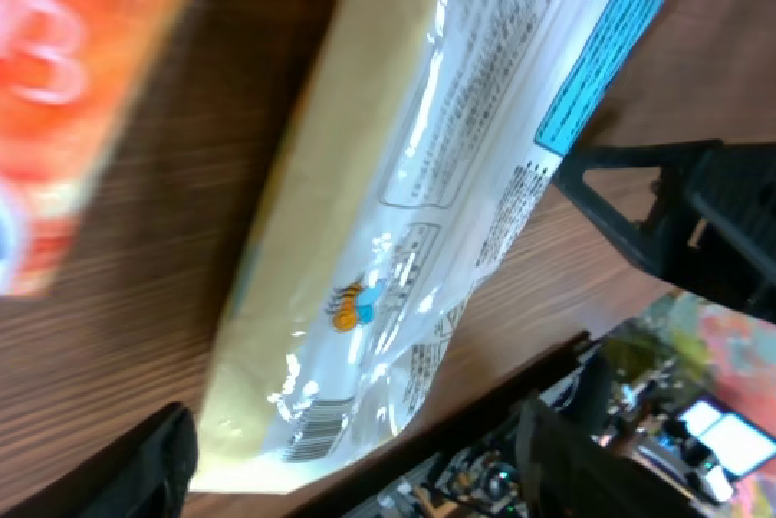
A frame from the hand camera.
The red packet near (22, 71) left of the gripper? yes
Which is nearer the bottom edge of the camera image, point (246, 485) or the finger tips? point (246, 485)
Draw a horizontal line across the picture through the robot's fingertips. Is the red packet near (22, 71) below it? no
